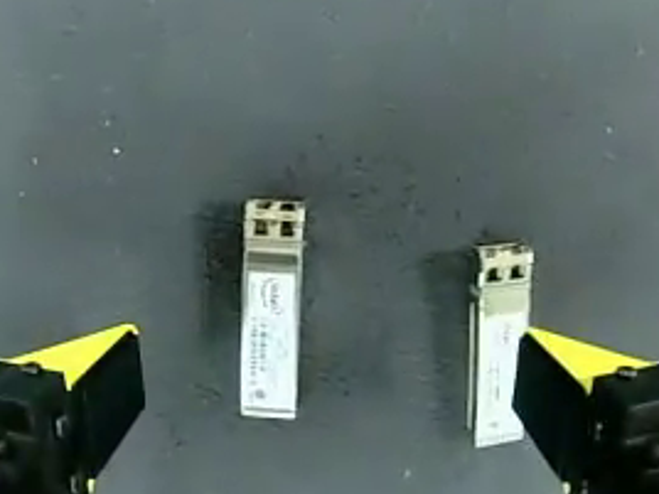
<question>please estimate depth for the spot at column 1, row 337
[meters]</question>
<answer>0.135m</answer>
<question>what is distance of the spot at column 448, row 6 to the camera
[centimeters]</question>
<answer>13.1cm</answer>
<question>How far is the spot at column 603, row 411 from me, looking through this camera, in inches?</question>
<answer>2.8in</answer>
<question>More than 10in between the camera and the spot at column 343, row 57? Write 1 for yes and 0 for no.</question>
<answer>0</answer>
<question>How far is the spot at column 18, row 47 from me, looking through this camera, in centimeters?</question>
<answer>12.7cm</answer>
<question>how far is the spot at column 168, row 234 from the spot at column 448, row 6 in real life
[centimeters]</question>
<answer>10.0cm</answer>
